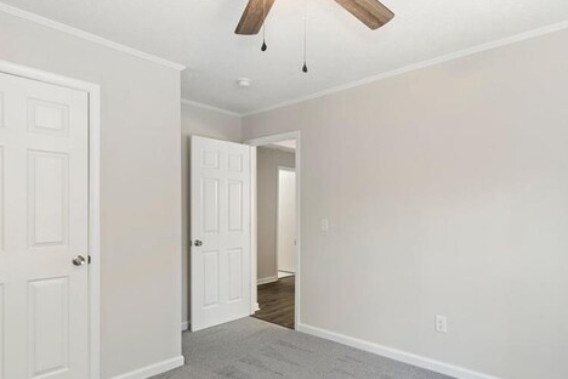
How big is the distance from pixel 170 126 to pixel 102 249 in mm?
1063

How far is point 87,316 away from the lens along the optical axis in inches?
95.3

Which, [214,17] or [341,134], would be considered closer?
[214,17]

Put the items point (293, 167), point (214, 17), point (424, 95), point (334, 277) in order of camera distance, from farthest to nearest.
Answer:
point (293, 167), point (334, 277), point (424, 95), point (214, 17)

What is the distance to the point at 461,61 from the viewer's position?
2712 millimetres

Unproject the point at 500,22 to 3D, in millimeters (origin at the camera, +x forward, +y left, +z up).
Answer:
(2290, -1358, 1038)

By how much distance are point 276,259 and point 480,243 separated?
4.10m

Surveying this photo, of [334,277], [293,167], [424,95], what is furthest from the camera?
[293,167]

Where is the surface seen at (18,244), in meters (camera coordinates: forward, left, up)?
(2.20, 1.57, -0.33)

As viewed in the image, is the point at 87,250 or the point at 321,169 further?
the point at 321,169

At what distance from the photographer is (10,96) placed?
221 centimetres

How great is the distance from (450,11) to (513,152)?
3.35 feet

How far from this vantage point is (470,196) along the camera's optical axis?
2.62m

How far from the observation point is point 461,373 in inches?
101

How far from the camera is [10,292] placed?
2151mm

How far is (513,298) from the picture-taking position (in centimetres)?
238

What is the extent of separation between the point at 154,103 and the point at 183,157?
109cm

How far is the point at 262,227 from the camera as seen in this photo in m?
6.01

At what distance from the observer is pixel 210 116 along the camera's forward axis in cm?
418

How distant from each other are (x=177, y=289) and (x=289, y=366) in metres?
1.09

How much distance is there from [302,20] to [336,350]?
2.63 metres

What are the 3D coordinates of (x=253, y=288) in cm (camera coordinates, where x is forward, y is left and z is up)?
(430, 37, -119)

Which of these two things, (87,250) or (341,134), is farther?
(341,134)
